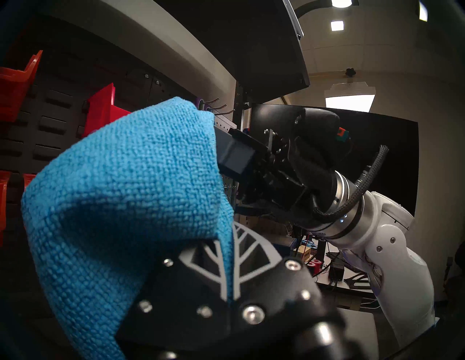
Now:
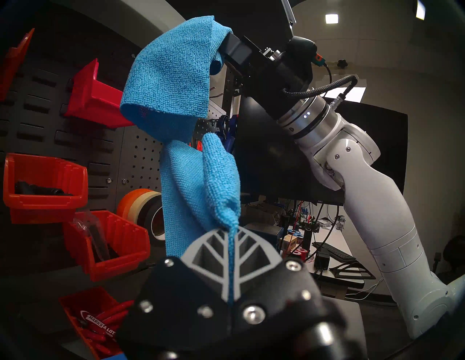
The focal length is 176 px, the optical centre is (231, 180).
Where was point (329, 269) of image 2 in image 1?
[344, 280]
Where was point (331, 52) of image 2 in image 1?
[336, 60]
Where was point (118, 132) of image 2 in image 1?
hidden
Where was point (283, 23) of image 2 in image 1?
[291, 37]
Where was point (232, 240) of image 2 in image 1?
on the gripper
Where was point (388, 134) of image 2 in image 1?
[399, 143]
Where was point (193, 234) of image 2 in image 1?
hidden
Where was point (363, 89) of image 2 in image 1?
[372, 96]
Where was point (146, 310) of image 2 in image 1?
on the gripper
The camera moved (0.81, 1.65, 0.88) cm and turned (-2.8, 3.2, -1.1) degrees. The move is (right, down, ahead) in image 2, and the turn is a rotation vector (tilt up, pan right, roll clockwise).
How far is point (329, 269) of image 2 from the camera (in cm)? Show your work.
Match in image 1: (344, 280)
Lens distortion: too large to triangulate
Estimated depth ≈ 86.8 cm
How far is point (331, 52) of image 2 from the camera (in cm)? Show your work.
Match in image 1: (336, 60)
Lens distortion: too large to triangulate
Estimated depth ≈ 188.7 cm
